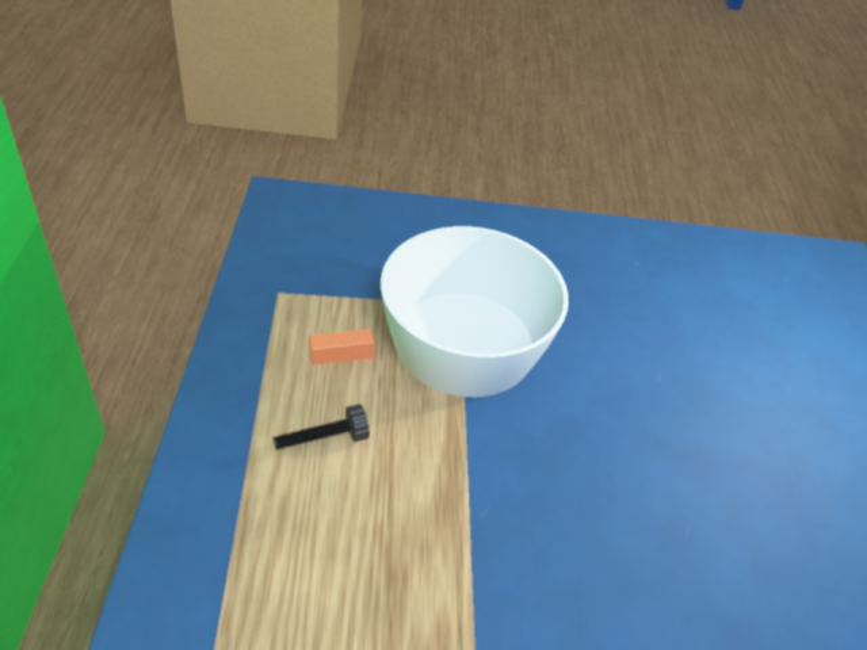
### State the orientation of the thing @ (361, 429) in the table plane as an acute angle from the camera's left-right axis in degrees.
~21°

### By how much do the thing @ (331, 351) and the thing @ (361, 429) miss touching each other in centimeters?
~8.3 cm

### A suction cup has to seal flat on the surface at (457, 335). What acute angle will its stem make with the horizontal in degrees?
~90°

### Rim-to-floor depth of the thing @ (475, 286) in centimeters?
~8.9 cm

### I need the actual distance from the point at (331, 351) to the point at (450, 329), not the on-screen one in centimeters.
~15.3 cm

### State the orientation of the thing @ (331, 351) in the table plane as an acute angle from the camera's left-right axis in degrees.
~14°

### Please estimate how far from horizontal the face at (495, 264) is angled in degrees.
~77°

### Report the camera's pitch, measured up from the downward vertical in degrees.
~44°

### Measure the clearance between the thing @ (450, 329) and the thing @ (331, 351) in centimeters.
~2.1 cm

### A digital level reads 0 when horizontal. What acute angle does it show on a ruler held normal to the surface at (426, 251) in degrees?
~11°

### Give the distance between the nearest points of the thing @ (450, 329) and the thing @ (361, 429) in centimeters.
~7.9 cm

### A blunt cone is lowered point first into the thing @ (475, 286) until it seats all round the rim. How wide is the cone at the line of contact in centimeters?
~20.3 cm

